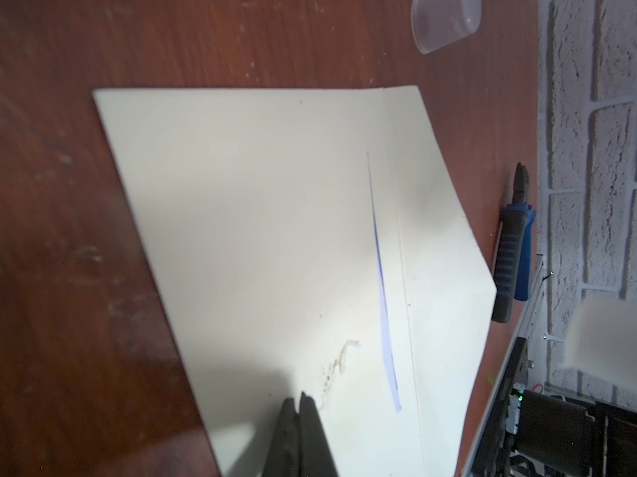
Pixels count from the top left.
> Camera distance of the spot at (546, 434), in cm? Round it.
29 cm
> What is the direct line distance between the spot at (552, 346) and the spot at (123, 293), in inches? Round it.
30 in
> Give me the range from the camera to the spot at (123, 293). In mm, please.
60 mm
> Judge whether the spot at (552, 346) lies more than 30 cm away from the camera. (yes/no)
Yes
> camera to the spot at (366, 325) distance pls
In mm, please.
126 mm
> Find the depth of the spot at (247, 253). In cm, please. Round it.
8 cm
